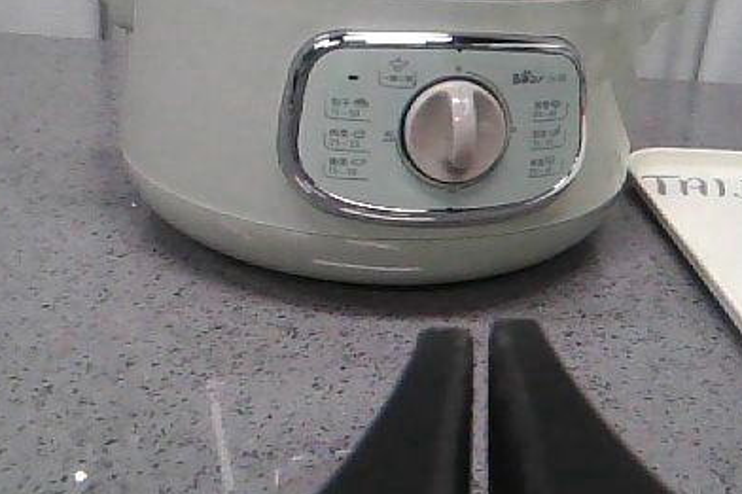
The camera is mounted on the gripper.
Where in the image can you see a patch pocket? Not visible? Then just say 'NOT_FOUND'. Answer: NOT_FOUND
Locate a pot and estimate the distance from the camera (mm). Not visible? Then just say 'NOT_FOUND'. Answer: 381,116, 345 mm
